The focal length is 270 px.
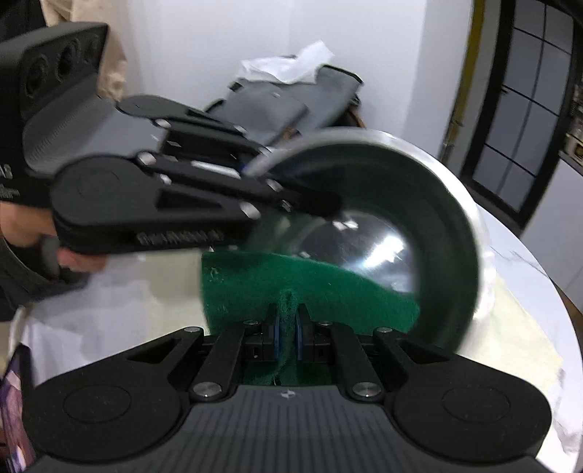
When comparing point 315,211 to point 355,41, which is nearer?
point 315,211

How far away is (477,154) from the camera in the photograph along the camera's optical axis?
167.0 cm

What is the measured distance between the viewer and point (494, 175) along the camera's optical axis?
1619 millimetres

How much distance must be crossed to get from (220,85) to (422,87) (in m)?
0.55

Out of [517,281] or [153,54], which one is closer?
[517,281]

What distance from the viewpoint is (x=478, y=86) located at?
1364mm

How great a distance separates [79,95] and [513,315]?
36.4 cm

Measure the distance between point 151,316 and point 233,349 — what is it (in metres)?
0.12

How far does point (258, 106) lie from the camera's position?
0.54 m

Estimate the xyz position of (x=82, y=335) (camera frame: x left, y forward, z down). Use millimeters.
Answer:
(159, 156, 68)

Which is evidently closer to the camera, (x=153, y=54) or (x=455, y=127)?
(x=153, y=54)

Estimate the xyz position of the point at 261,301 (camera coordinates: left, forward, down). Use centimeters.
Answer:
(1.3, 12.6, 2.5)

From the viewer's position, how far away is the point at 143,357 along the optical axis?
66 millimetres

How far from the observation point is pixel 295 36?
633 mm

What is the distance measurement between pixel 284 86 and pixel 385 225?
53.9 centimetres

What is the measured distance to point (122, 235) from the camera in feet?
0.26

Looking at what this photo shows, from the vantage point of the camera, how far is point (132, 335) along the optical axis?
158 millimetres
